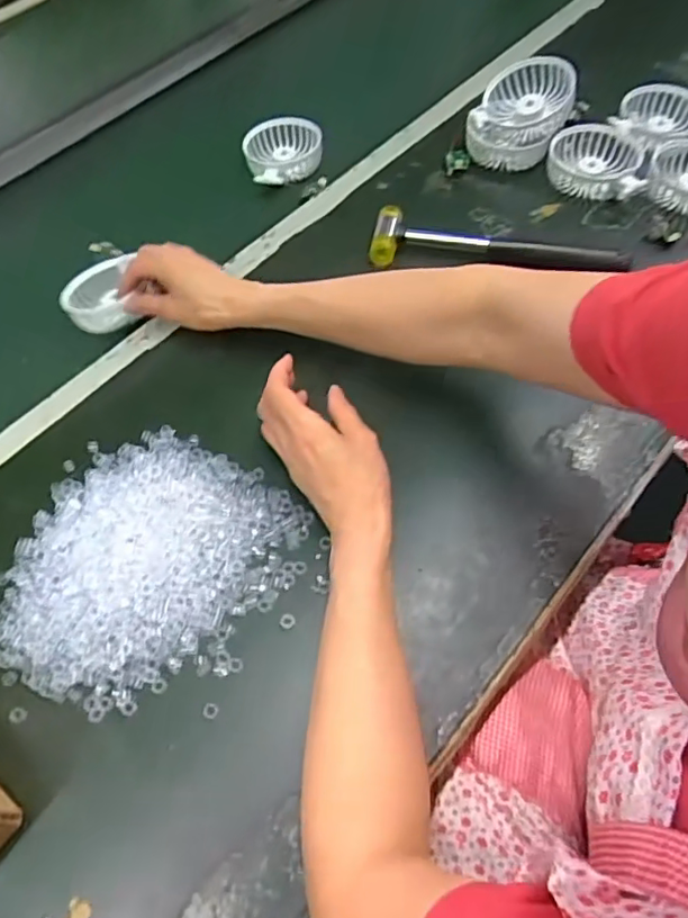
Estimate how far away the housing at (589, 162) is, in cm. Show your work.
Edge pixels: (545, 162), (643, 162)
True size across the line of sight ~ 10.1 cm
Size in pixels = 643 - 545 = 98 px
Focal length ~ 640 px
Depth = focal length * true size / size in pixels = 640 * 10.1 / 98 = 66.0 cm
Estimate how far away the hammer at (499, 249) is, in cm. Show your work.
Edge pixels: (368, 251), (625, 256)
True size across the line of sight ~ 24.6 cm
Size in pixels = sqrt((625 - 368)**2 + (256 - 251)**2) = 257 px
Depth = focal length * true size / size in pixels = 640 * 24.6 / 257 = 61.3 cm
